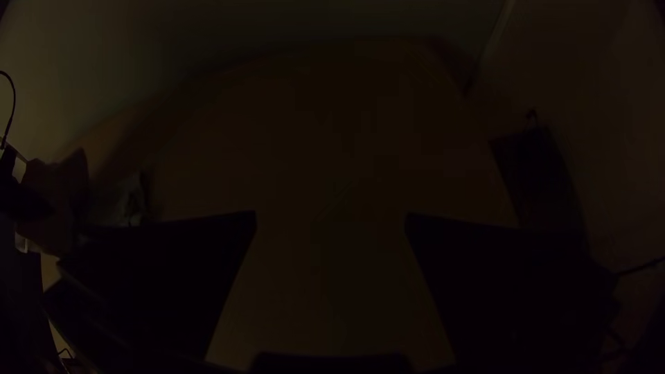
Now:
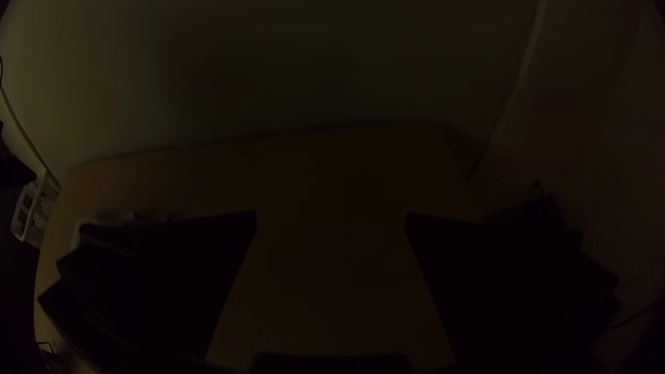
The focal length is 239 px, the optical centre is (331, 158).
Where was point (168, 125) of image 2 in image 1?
[134, 78]
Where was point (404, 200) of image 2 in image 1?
[394, 115]
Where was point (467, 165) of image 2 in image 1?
[459, 85]
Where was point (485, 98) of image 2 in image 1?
[476, 13]
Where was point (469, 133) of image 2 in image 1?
[460, 50]
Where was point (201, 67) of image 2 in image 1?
[157, 8]
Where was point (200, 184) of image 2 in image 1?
[169, 130]
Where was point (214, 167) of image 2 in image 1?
[182, 109]
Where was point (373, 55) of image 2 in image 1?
out of view
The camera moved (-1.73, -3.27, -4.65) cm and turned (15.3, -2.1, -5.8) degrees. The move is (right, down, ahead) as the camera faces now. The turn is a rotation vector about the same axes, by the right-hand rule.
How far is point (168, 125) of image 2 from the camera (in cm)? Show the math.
Same point in image 1: (134, 78)
Lens distortion: too large to triangulate
Estimated depth ≈ 47.4 cm
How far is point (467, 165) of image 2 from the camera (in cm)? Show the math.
Same point in image 1: (459, 85)
Lens distortion: too large to triangulate
Estimated depth ≈ 71.0 cm
